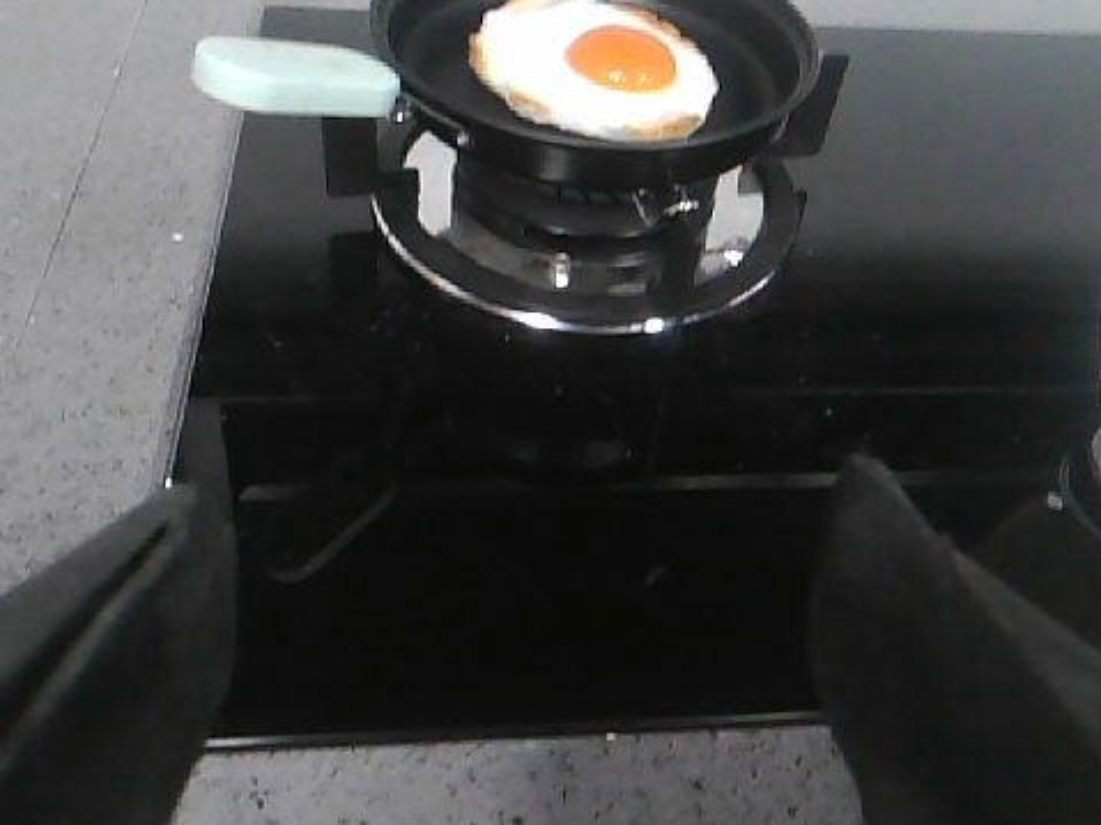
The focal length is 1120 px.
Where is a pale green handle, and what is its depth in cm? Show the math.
Position in the image: (288, 74)
Opposite edges: (191, 70), (399, 88)
Apparent span = sqrt((399 - 191)^2 + (88 - 70)^2) = 209 px
Real span ≈ 6.3 cm
Depth = focal length * real span / apparent span = 1120 * 6.3 / 209 = 33.8 cm
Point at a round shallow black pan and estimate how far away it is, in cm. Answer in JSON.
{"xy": [594, 51], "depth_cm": 42.4}
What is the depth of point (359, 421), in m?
0.37
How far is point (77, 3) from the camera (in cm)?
58.2
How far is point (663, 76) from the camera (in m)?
0.42
